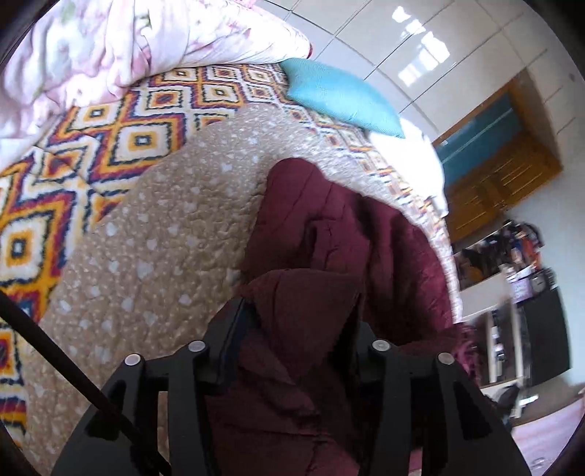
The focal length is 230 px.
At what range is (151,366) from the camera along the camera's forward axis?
62 mm

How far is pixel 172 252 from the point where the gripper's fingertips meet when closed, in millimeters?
139

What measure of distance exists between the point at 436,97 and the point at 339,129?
1.571 m

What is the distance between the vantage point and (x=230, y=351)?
7.5cm

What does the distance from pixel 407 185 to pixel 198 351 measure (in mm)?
845

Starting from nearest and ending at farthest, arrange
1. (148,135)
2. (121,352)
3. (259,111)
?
(121,352) → (148,135) → (259,111)

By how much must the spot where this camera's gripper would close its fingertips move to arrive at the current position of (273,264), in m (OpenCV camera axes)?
(-0.018, -0.015, 0.095)

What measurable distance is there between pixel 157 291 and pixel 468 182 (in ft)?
11.314

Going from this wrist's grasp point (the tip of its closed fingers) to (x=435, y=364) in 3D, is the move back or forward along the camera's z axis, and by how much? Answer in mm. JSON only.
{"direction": "back", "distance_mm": 73}

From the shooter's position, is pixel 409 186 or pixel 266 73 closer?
pixel 266 73

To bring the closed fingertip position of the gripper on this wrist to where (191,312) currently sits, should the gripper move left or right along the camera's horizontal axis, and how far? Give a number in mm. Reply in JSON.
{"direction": "left", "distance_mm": 92}

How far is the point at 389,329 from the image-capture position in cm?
26.0

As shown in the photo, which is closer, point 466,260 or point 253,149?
point 253,149

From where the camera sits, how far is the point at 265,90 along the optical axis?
486 millimetres

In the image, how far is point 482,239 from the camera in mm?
1759

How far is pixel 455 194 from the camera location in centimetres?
245.9

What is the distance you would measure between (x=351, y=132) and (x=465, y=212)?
2.516 meters

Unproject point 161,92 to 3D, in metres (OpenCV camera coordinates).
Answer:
(-0.238, -0.277, 0.289)

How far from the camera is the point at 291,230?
24.0 centimetres

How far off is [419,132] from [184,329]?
35.60 inches

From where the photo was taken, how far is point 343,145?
56.6cm

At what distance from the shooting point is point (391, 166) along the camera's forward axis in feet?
2.364

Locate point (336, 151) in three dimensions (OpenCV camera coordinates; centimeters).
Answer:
(11.0, -22.6, 50.9)

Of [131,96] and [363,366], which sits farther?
[131,96]

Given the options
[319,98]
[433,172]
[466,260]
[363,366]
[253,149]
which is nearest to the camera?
[363,366]

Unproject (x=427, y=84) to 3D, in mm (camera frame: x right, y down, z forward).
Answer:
(1128, -1318, 1248)

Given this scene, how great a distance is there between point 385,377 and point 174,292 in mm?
189
